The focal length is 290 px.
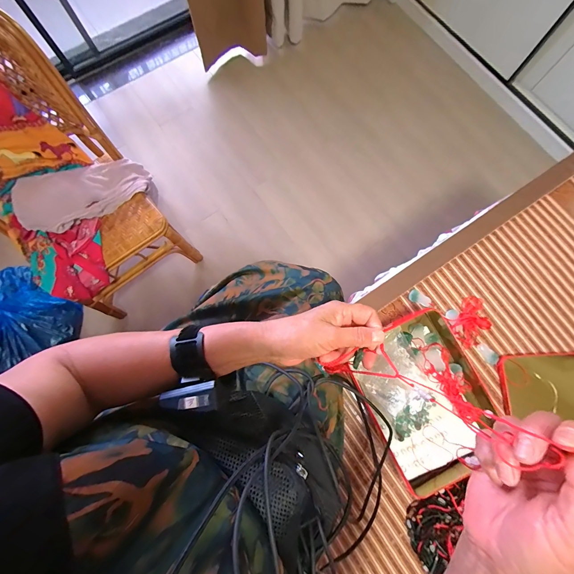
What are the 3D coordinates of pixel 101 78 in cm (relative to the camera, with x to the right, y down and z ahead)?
(-76.9, -86.5, 119.5)

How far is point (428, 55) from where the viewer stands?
1.29 m

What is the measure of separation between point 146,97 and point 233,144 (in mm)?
367

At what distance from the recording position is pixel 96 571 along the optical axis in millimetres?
184

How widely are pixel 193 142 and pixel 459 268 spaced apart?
107.2cm

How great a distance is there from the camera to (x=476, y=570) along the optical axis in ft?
0.72

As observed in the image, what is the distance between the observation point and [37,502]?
18.0 centimetres

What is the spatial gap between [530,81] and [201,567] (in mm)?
1682

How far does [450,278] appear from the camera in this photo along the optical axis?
54.1cm

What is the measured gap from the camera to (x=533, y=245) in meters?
0.56

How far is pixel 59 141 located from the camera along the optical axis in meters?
0.70

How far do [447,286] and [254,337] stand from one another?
0.41 meters

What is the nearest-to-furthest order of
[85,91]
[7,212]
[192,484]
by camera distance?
[192,484] < [7,212] < [85,91]

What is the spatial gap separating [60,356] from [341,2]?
5.444ft

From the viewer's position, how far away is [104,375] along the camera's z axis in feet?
1.00

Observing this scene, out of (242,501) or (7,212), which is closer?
(242,501)

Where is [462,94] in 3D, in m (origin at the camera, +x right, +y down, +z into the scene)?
(0.767, -0.839, 1.256)

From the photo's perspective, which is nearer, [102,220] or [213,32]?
[102,220]

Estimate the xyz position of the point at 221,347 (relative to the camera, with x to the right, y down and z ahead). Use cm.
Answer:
(-7.0, 6.4, 30.7)

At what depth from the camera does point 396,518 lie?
1.528 ft

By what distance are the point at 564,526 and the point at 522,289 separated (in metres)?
0.47

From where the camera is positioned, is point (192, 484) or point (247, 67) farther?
point (247, 67)

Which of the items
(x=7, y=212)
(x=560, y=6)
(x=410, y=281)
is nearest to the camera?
(x=410, y=281)
